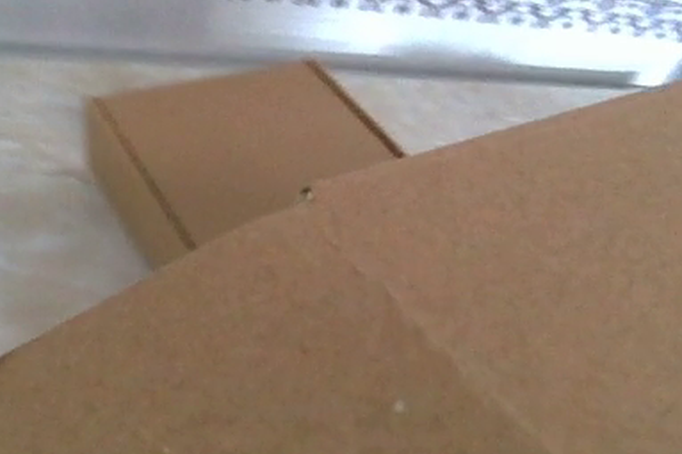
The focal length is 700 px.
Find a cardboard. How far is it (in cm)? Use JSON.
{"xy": [194, 159], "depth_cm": 36.7}
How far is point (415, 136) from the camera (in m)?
0.53
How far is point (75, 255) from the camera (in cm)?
37.3
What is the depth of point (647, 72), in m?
0.72
